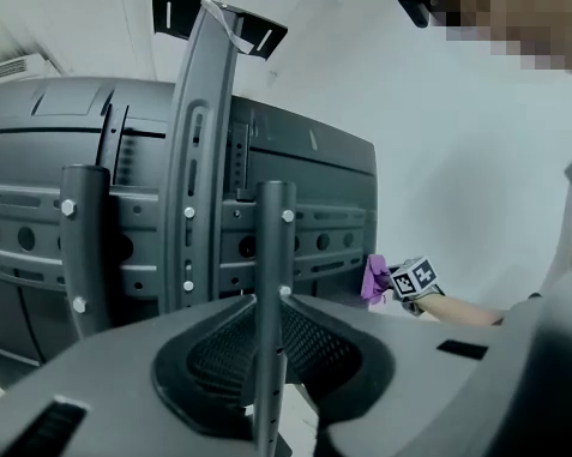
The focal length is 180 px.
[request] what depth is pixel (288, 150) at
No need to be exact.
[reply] around 38 cm
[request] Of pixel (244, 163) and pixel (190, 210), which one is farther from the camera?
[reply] pixel (244, 163)
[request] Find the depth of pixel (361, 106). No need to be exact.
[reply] around 76 cm
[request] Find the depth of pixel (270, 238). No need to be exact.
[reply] around 23 cm
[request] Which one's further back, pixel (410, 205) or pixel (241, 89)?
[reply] pixel (241, 89)
